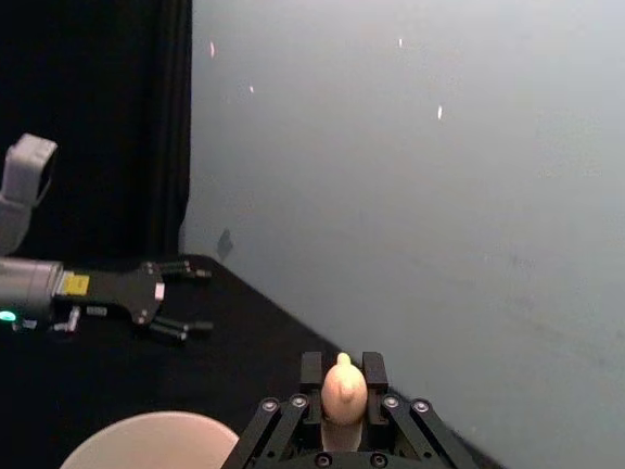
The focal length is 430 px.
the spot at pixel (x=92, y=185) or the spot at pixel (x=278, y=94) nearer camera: the spot at pixel (x=278, y=94)
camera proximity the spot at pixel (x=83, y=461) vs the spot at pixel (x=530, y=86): the spot at pixel (x=83, y=461)
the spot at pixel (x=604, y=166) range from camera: 0.37 m
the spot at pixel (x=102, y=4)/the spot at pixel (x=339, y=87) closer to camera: the spot at pixel (x=339, y=87)
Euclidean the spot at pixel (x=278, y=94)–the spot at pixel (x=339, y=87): 0.16 m
